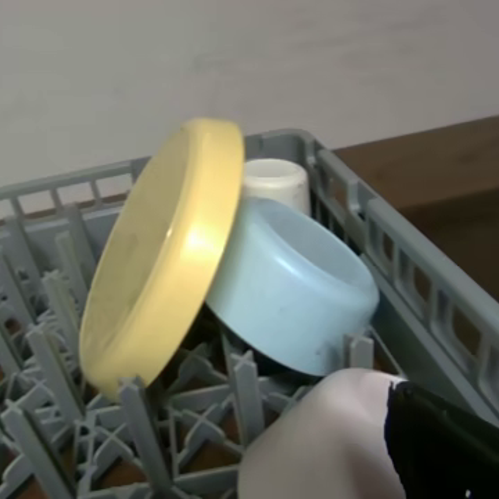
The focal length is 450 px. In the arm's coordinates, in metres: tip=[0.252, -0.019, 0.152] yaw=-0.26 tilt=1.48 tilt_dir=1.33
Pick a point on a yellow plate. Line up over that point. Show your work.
Yellow plate: at (157, 269)
Where the gripper would land: below the picture
Gap right in the picture ~ -0.018 m
Gap up in the picture ~ 0.106 m
Picture right, in the arm's axes = (cos(yaw), sin(yaw)) = (cos(-0.26), sin(-0.26)) = (0.966, -0.257)
Picture up, in the arm's axes = (-sin(yaw), cos(yaw)) = (0.257, 0.966)
Move = gap right * picture right + gap up * picture up = -0.018 * (0.966, -0.257) + 0.106 * (0.257, 0.966) = (0.010, 0.107) m
Target = tip + move = (0.252, -0.019) + (0.010, 0.107) = (0.262, 0.088) m
Distance to move = sqrt(0.010**2 + 0.107**2) = 0.107 m
Lined up already (within 0.02 m)? 0.107 >= 0.02, so no
